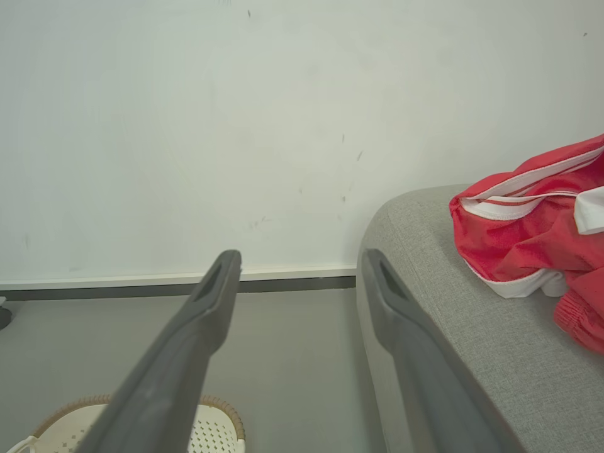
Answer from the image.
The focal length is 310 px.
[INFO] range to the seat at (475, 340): 24.5 cm
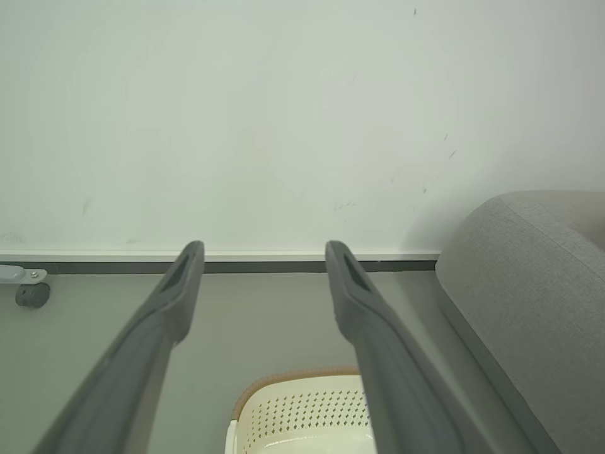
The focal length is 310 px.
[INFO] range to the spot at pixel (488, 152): 72.4 cm
